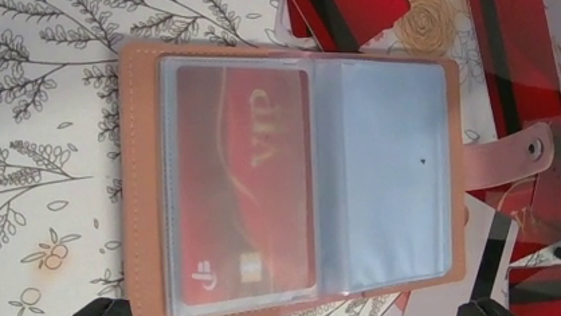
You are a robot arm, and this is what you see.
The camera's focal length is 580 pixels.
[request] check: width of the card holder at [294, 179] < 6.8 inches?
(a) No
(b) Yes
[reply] (b) Yes
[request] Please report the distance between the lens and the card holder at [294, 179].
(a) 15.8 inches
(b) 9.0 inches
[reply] (b) 9.0 inches
